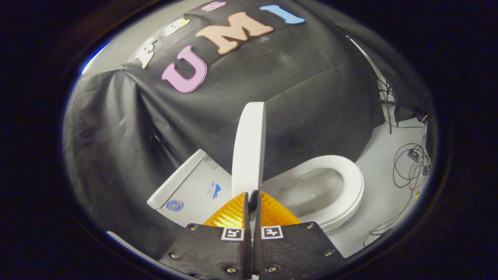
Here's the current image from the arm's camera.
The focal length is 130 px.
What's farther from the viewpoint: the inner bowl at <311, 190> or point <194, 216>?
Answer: The inner bowl at <311, 190>
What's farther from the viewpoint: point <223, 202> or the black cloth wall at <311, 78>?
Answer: The black cloth wall at <311, 78>
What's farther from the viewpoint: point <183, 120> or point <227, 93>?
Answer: Point <183, 120>
